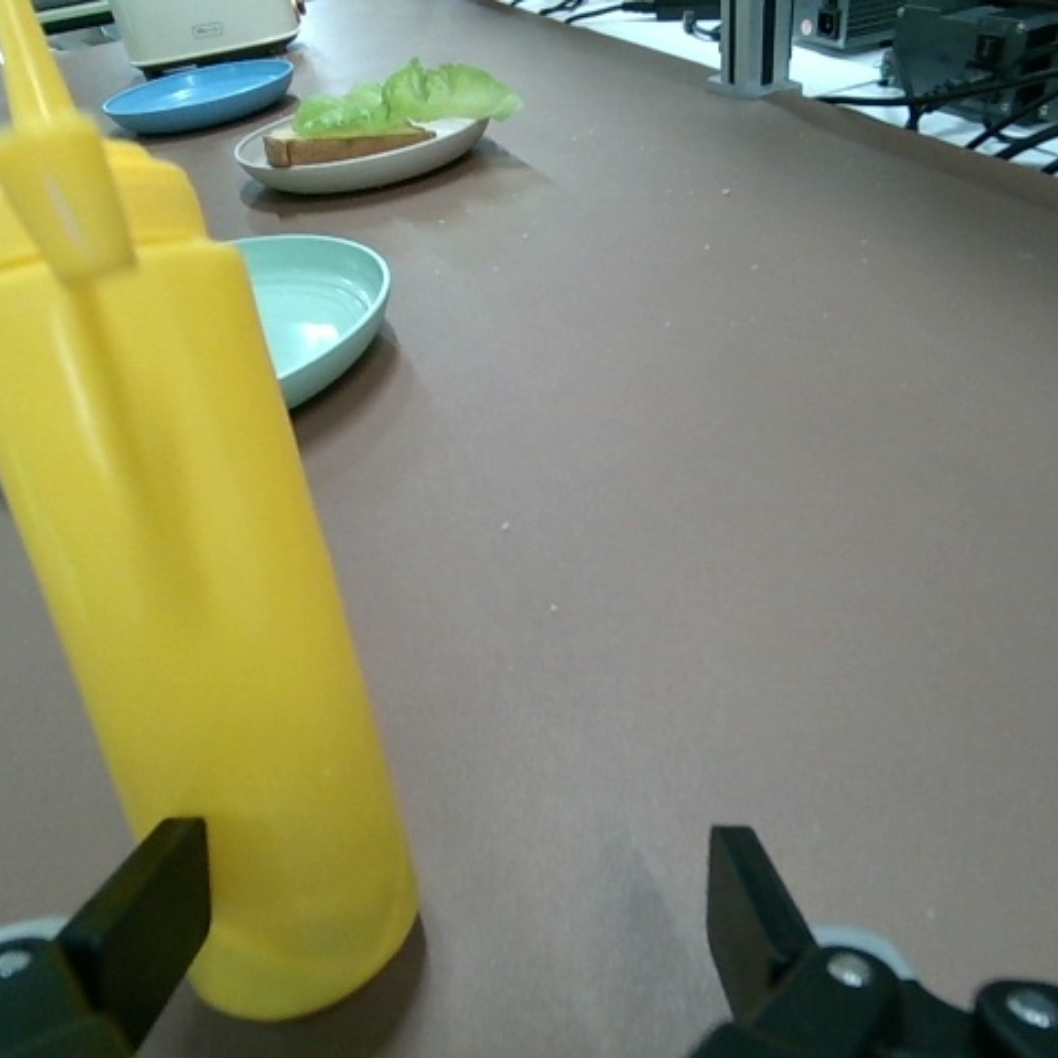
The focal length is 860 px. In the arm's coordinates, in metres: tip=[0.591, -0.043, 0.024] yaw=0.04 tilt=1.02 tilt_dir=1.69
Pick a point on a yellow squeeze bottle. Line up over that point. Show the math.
Yellow squeeze bottle: at (100, 320)
Spot straight below the gripper: (492, 916)
Offset right in the picture ~ -0.030 m
Offset up in the picture ~ 0.016 m
Picture right, in the arm's axes = (cos(yaw), sin(yaw)) = (cos(0.04), sin(0.04)) = (0.999, 0.040)
Picture up, in the arm's axes = (-sin(yaw), cos(yaw)) = (-0.040, 0.999)
Move = offset right * picture right + offset up * picture up = -0.030 * (0.999, 0.040) + 0.016 * (-0.040, 0.999) = (-0.031, 0.015) m
Goal = tip + move = (0.591, -0.043) + (-0.031, 0.015) = (0.560, -0.028) m
Distance to move = sqrt((-0.031)**2 + 0.015**2) = 0.034 m
Lined up before the move (within 0.02 m)? 0.034 >= 0.02, so no
